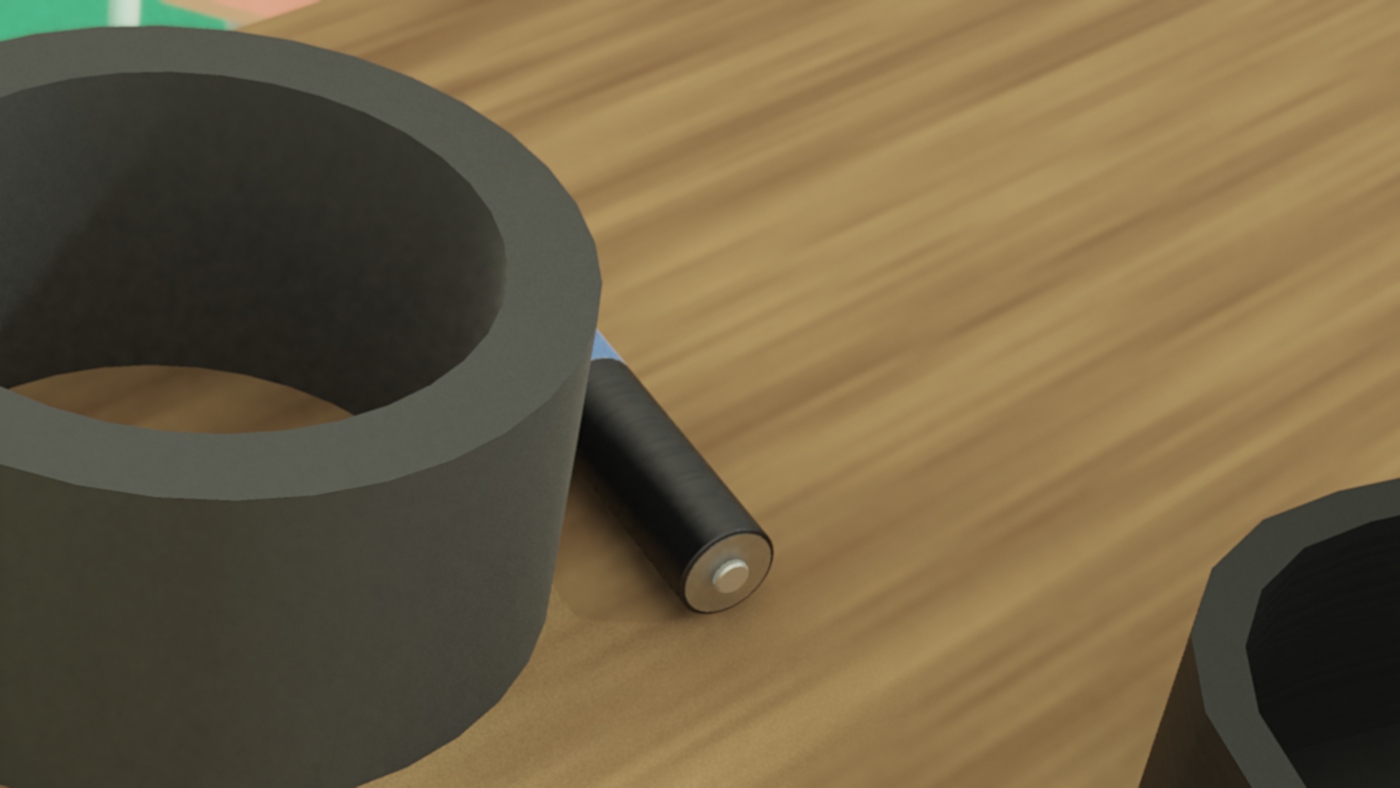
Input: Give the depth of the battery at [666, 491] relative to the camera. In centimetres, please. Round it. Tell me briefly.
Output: Its depth is about 41 cm.
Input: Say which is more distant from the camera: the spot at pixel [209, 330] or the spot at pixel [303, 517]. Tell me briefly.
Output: It would be the spot at pixel [209, 330].
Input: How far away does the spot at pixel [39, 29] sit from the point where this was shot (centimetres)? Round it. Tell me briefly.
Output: Looks like 220 cm.
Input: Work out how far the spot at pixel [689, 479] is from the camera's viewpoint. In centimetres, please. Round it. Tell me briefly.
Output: 41 cm from the camera.
